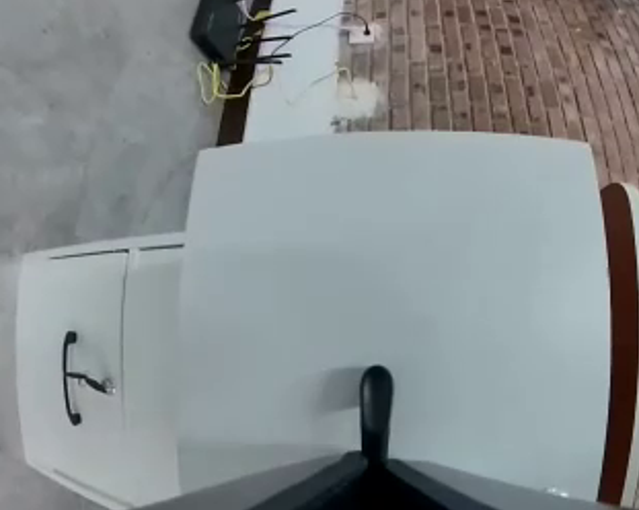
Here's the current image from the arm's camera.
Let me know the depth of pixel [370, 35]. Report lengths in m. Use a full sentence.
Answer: The z-distance from the camera to pixel [370, 35] is 1.004 m.
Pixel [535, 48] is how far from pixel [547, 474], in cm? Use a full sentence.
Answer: The distance of pixel [547, 474] from pixel [535, 48] is about 129.1 cm.
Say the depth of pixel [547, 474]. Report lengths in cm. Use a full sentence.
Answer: Pixel [547, 474] is at a depth of 7.4 cm.
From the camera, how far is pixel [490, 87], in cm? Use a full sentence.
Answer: Pixel [490, 87] lies at roughly 84.6 cm from the camera.
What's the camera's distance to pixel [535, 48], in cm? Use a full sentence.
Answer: The depth of pixel [535, 48] is 84.1 cm.
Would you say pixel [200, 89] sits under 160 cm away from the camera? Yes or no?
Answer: yes
